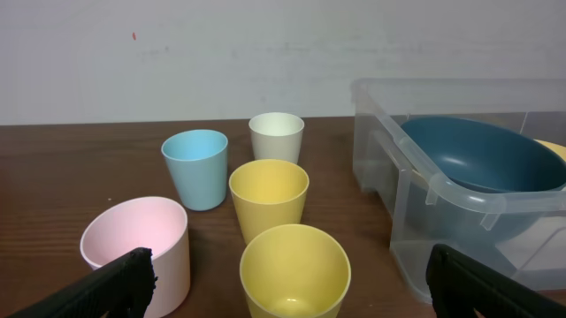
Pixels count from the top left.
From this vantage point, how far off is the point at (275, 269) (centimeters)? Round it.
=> 23 cm.
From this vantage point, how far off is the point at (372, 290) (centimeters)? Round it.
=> 27 cm.
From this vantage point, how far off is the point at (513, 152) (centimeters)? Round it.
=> 34 cm.
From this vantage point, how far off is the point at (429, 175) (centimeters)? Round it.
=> 20 cm.
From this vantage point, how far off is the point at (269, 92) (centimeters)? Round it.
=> 58 cm.
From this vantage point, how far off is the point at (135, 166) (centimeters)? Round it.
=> 44 cm.
